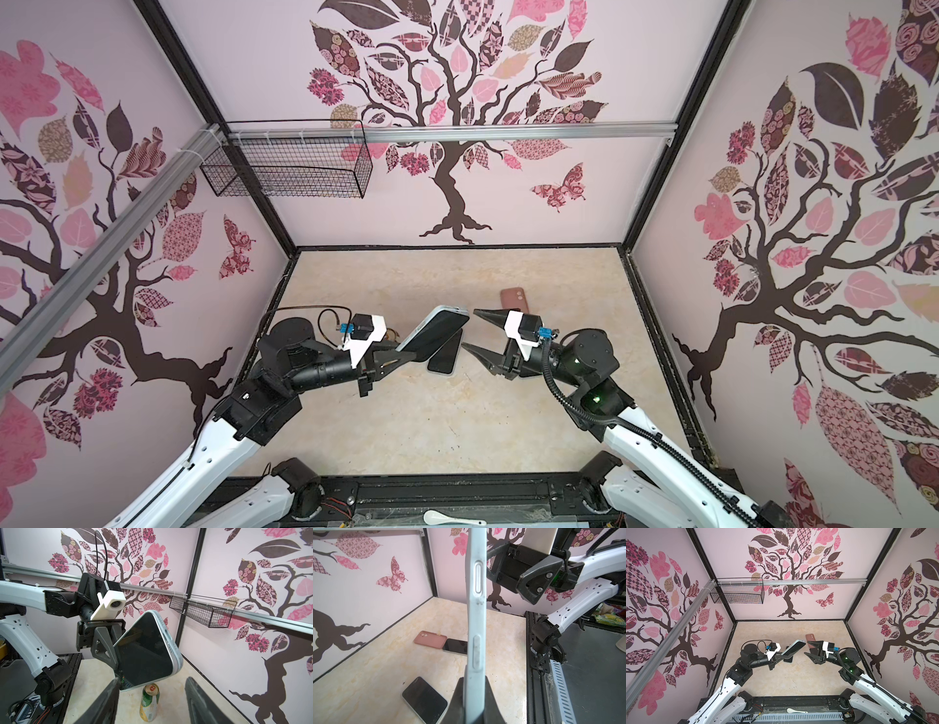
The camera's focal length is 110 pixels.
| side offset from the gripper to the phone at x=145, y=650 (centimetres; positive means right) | -0.7 |
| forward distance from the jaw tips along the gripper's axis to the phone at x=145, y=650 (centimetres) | 4.9 |
